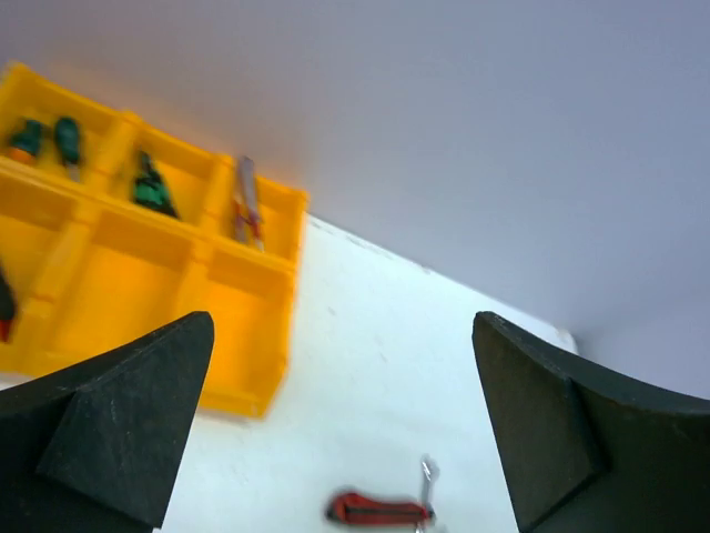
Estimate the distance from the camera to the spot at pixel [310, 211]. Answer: 0.698 metres.
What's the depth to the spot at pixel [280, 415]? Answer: 0.523 metres.
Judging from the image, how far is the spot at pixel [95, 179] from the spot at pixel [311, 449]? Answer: 0.386 metres.
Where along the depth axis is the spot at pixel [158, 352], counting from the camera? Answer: 0.110 metres.
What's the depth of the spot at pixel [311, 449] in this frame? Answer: 0.526 metres.
